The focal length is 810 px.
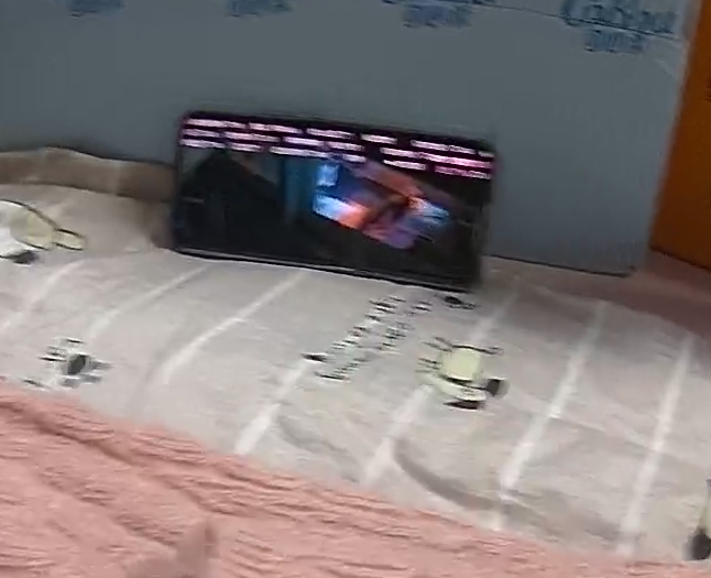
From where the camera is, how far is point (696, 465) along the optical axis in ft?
0.940

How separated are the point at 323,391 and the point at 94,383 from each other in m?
0.093

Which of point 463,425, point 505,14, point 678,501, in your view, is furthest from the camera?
point 505,14

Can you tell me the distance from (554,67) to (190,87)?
0.184 metres

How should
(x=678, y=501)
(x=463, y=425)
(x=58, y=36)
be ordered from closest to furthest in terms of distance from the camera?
(x=678, y=501)
(x=463, y=425)
(x=58, y=36)

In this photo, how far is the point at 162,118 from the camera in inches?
16.98

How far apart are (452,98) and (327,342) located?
14.1 centimetres

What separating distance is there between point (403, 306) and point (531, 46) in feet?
0.463

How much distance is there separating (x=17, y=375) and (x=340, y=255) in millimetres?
170

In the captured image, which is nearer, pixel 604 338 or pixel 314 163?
pixel 604 338

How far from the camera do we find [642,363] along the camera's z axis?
36.2 cm

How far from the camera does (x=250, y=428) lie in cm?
30.0

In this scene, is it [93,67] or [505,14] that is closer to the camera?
[505,14]

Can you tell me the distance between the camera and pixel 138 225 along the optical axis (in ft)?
1.418

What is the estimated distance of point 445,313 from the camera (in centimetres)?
38.7

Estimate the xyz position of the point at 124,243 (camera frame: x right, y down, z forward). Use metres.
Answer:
(-0.120, -0.026, 0.421)

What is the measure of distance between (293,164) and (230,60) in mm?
63

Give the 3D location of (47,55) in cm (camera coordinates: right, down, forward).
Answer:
(-16.4, -13.4, 42.1)

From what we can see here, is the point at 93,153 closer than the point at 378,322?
No

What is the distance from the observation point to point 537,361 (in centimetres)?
36.1

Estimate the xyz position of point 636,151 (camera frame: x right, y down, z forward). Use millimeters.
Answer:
(142, -73, 398)

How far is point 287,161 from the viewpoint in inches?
16.34

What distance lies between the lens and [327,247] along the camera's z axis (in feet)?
1.362
